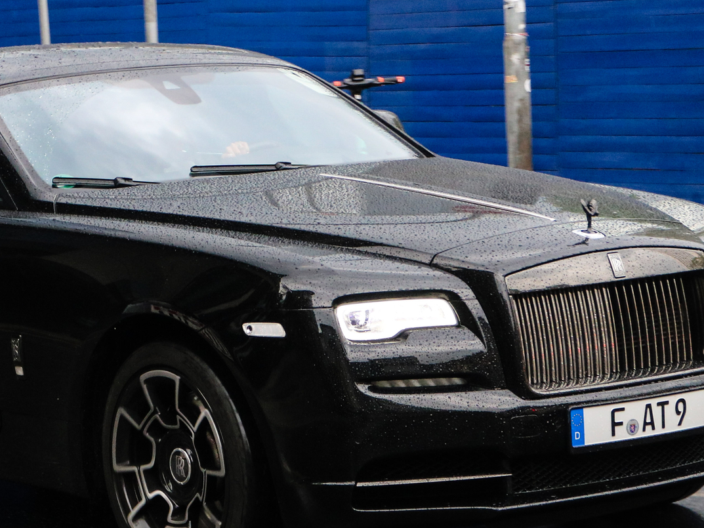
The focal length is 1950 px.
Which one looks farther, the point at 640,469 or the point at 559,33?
the point at 559,33

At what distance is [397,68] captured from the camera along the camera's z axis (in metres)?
16.0

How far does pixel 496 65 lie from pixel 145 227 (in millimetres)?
9991

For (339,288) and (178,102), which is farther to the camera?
(178,102)

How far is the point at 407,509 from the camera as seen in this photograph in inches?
207

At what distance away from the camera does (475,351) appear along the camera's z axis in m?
5.21

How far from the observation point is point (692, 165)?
557 inches

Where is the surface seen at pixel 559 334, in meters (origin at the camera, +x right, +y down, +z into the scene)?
(0.57, 0.19, 5.34)

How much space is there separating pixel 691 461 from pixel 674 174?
28.9 ft

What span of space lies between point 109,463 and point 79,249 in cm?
64

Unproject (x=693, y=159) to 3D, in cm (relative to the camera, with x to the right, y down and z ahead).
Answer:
(245, -75, 1413)

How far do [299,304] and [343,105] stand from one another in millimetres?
2046

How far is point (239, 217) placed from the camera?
5594 millimetres

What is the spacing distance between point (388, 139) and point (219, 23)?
10572mm

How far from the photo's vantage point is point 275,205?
574cm

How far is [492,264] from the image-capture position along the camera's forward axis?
5279 millimetres

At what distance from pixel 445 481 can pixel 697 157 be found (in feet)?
30.3

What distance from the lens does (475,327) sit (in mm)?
5224

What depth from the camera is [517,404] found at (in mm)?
5223

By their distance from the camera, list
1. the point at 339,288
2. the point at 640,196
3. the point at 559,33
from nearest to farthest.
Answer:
the point at 339,288 → the point at 640,196 → the point at 559,33

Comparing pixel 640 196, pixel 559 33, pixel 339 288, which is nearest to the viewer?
pixel 339 288

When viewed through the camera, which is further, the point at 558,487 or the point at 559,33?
the point at 559,33

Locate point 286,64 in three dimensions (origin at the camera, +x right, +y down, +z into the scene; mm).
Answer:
(-247, -750, 7335)
